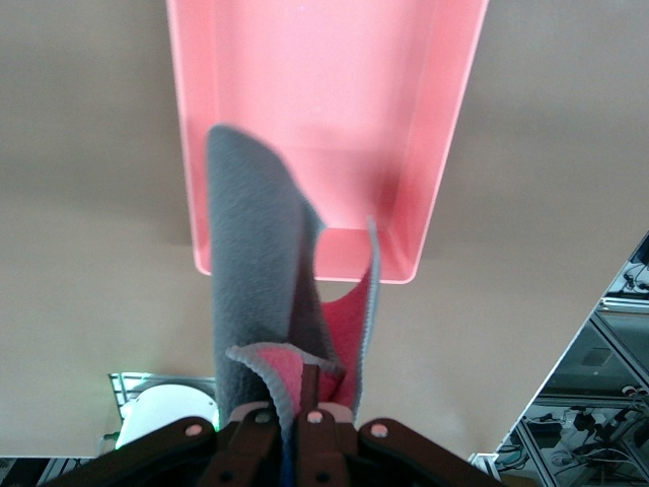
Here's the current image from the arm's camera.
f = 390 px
Of the surface at [506, 200] and the surface at [260, 432], the more distant from the viewpoint is the surface at [506, 200].
Of the surface at [22, 61] and the surface at [95, 323], the more distant from the viewpoint is the surface at [95, 323].
Of the surface at [281, 168] and the surface at [559, 250], the more distant from the viewpoint is the surface at [559, 250].
The surface at [17, 124] is at a depth of 427 millimeters.
distance from the surface at [260, 432] to the surface at [17, 124] is roughly 488 millimeters
